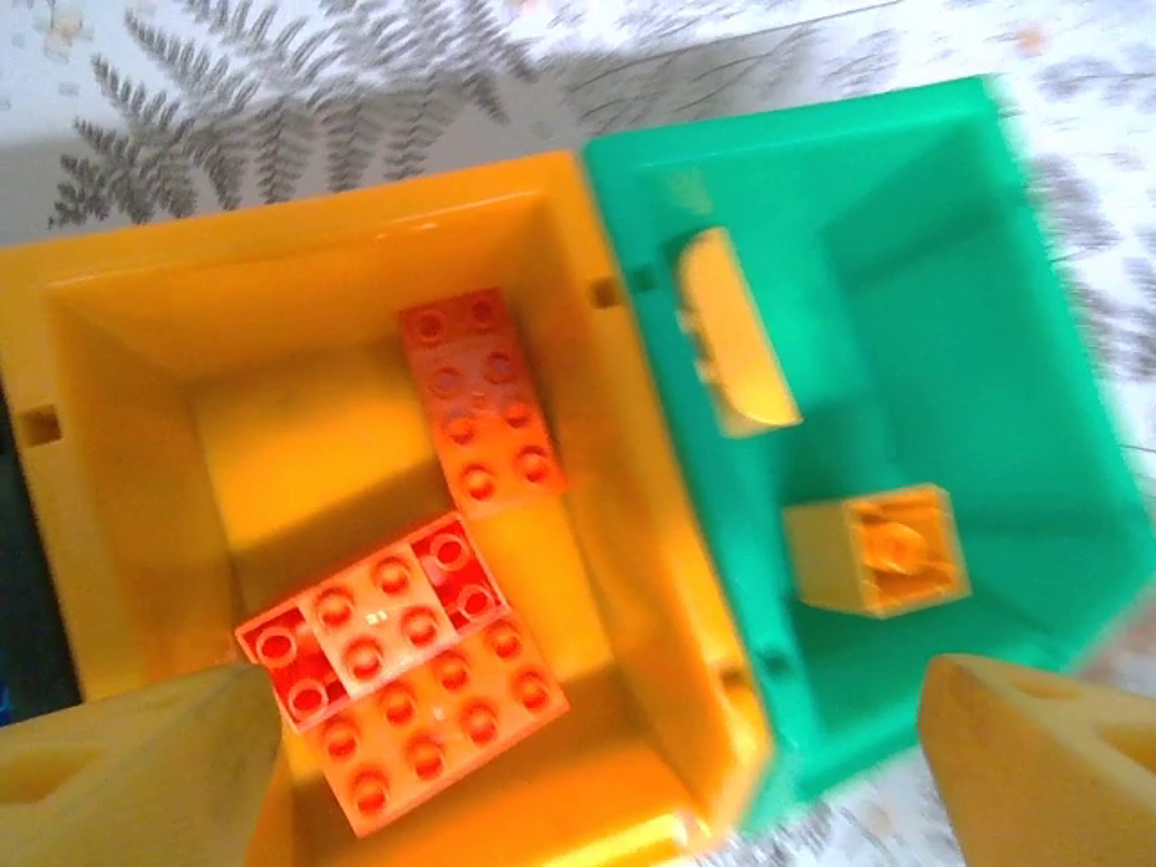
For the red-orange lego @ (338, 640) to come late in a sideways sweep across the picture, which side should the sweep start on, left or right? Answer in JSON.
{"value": "right"}
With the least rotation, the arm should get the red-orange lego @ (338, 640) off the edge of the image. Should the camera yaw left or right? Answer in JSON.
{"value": "right"}
